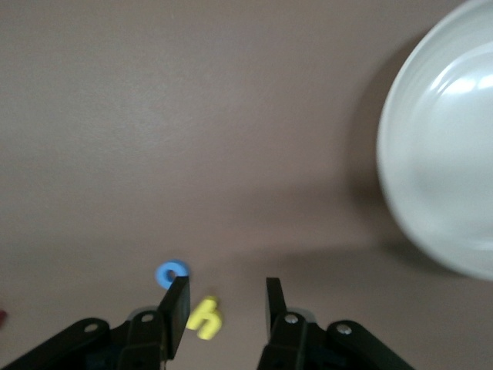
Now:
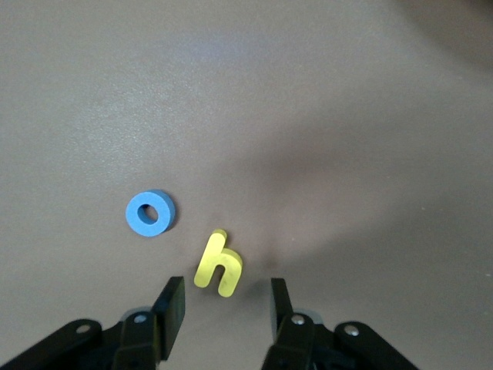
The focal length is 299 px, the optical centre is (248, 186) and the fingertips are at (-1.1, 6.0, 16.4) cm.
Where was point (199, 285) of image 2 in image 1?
[190, 328]
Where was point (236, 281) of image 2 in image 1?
[217, 332]
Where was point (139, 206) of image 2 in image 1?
[165, 271]
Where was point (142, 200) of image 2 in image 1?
[168, 267]
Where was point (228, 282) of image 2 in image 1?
[211, 331]
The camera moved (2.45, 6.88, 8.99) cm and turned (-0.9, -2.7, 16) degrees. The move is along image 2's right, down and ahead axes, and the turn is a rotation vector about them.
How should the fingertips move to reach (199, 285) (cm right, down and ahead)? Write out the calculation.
In image 1: (190, 328)
Lens distortion: small
Corrected for the turn = (190, 328) rotated by (0.9, 2.7, -16) degrees = (245, 330)
Disparity in x = 245 − 199 = 46 px
Pixels from centre = 245 − 248 = -3 px
Depth = (focal length × move right − pixels from centre × move ahead) ÷ disparity = (299 × 2.45 − (-3) × 8.99) ÷ 46 = (732.55 − (-26.97)) ÷ 46 = 759.52 ÷ 46 = 16.5 cm
Right of the camera = (x − centre x) × depth ÷ focal length = (199 − 248) × 16.5 ÷ 299 = -2.7 cm
Down from the camera = (y − centre y) × depth ÷ focal length = (285 − 186) × 16.5 ÷ 299 = 5.5 cm
From the fingertips = (right, down, depth) − fingertips = (-2.7, 5.5, 16.5) − (-1.1, 6.0, 16.4) = (-1.6, -0.5, 0.1) cm
Would closing now pinch that exact spot? yes
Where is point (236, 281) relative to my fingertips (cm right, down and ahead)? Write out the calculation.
In image 1: (217, 332)
Lens distortion: small
Corrected for the turn = (217, 332) rotated by (0.9, 2.7, -16) degrees = (272, 327)
Disparity in y = 327 − 281 = 46 px
Pixels from centre = 327 − 186 = 141 px
Depth = (focal length × move down − pixels from centre × move ahead) ÷ disparity = (299 × 6.88 − 141 × 8.99) ÷ 46 = (2057.12 − 1267.59) ÷ 46 = 789.53 ÷ 46 = 17.2 cm
Right of the camera = (x − centre x) × depth ÷ focal length = (236 − 248) × 17.2 ÷ 299 = -0.7 cm
Down from the camera = (y − centre y) × depth ÷ focal length = (281 − 186) × 17.2 ÷ 299 = 5.5 cm
From the fingertips = (right, down, depth) − fingertips = (-0.7, 5.5, 17.2) − (-1.1, 6.0, 16.4) = (0.4, -0.5, 0.8) cm
Would closing now pinch that exact spot? maybe
